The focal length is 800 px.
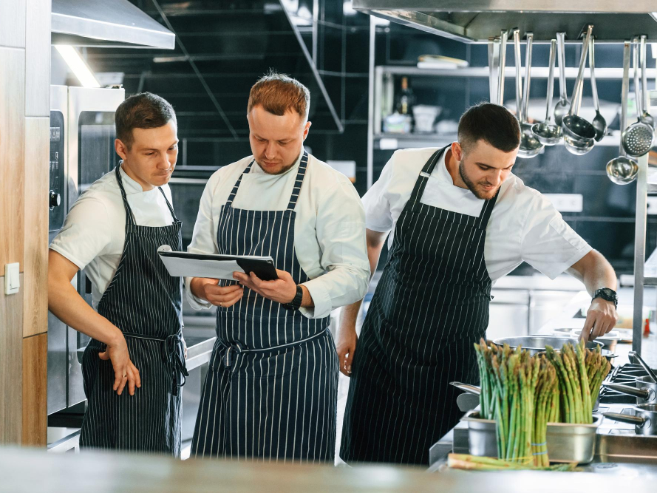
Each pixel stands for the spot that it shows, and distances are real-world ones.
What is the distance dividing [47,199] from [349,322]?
1.04 meters

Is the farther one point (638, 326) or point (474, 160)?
point (638, 326)

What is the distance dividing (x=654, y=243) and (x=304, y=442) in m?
5.37

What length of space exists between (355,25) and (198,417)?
5171mm

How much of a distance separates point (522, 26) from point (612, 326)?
943 millimetres

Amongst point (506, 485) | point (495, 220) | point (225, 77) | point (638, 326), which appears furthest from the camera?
point (225, 77)

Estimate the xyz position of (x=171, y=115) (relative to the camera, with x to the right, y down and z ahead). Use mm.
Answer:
(-464, -386, 2367)

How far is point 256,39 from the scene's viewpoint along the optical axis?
18.6ft

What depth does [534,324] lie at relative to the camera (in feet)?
20.3

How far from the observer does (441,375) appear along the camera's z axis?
2477 millimetres

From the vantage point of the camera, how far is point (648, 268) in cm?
336

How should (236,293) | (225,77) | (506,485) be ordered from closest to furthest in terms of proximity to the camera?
1. (506,485)
2. (236,293)
3. (225,77)

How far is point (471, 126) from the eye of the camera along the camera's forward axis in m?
2.34

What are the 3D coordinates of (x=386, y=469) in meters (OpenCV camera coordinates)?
(0.03, 0.12, 0.43)

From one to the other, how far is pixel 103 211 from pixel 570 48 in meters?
5.27

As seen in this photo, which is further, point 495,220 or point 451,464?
point 495,220

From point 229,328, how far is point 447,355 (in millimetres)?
710

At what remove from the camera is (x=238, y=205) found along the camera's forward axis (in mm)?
2262

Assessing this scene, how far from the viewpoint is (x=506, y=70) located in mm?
6494

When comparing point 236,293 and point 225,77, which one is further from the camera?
point 225,77

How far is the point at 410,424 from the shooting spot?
8.11 ft

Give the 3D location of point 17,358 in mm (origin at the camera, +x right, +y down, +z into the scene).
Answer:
(-857, 308, 2216)

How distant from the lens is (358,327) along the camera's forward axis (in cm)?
637
